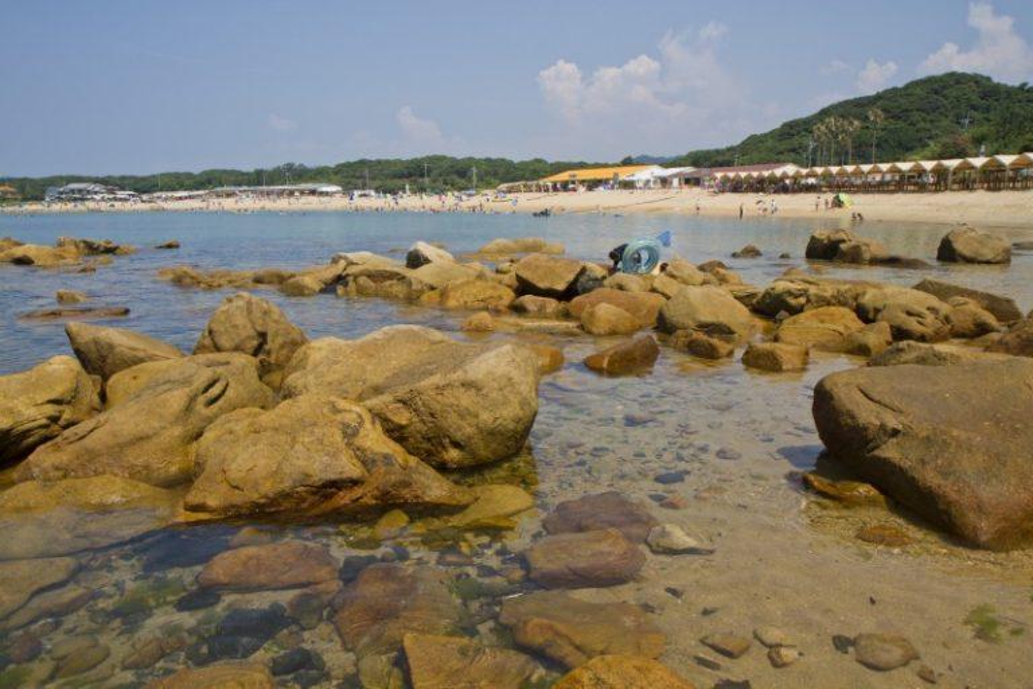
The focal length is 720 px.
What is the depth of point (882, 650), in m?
3.78
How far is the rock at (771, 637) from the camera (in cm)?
394.4
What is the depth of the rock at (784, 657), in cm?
377.9
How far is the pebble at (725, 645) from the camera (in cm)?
389.8
